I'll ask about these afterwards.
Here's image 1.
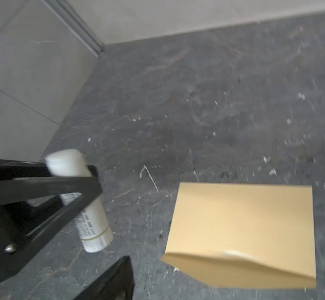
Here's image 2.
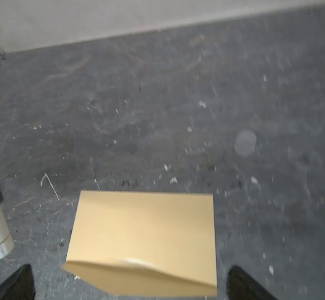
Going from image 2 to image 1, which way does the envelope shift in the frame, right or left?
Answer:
right
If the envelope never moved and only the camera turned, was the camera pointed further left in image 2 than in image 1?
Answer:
no
